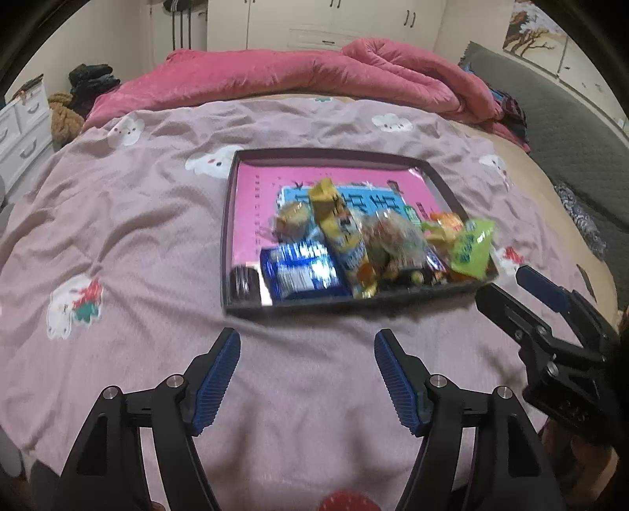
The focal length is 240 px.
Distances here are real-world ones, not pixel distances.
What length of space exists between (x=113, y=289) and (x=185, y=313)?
0.288 ft

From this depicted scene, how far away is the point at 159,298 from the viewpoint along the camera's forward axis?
0.593 feet

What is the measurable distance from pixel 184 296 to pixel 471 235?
299mm

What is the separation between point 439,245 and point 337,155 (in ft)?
0.63

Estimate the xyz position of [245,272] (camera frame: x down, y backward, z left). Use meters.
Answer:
(0.002, -0.198, 0.054)

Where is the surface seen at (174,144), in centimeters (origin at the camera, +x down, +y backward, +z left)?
(-21.3, -32.7, 23.1)

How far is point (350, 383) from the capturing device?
0.18 metres

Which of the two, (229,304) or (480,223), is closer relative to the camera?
(229,304)

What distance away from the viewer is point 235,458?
0.13 meters

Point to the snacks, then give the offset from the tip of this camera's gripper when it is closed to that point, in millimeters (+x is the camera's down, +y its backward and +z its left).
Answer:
[354,252], offset (-50, -78, -39)

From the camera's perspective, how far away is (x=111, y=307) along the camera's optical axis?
0.567ft

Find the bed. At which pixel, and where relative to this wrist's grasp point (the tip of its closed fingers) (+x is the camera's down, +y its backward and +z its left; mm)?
(138, 220), offset (-91, -96, 199)

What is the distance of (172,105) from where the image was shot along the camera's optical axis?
0.42 meters

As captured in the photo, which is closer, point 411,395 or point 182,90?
point 411,395

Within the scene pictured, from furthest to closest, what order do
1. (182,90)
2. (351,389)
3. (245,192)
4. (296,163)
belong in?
1. (182,90)
2. (296,163)
3. (245,192)
4. (351,389)

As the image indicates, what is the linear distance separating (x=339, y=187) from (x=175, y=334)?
0.26m

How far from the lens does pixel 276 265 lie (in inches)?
8.15

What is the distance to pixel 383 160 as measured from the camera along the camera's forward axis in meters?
0.34

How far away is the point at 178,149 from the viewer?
1.039 feet
